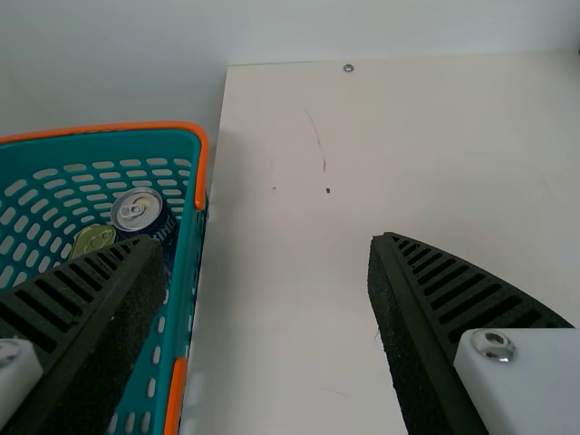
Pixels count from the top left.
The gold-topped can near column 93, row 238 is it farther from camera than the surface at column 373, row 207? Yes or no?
Yes
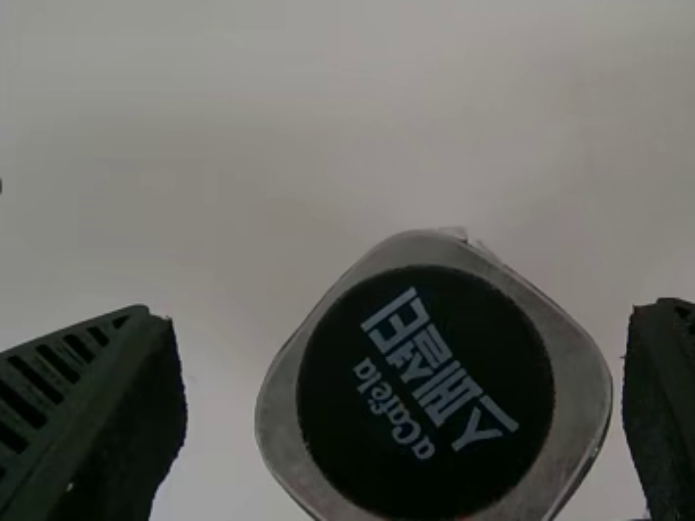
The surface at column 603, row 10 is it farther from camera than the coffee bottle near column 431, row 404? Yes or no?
Yes
